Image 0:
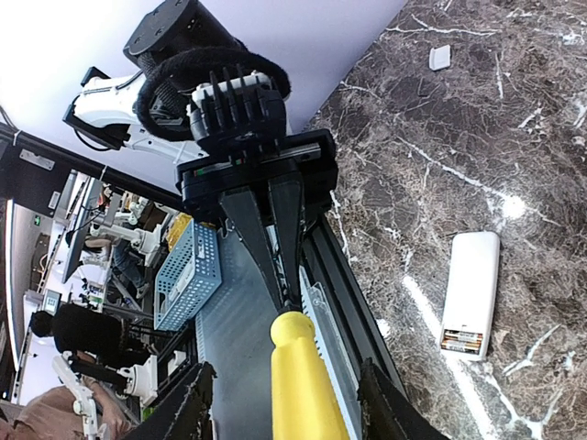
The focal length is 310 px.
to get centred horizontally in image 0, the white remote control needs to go left.
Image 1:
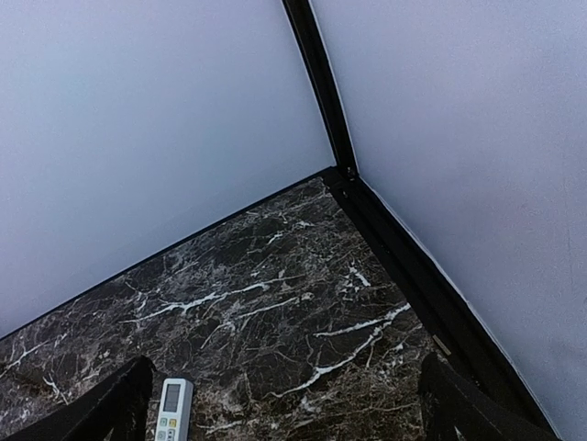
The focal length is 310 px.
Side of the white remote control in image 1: left.
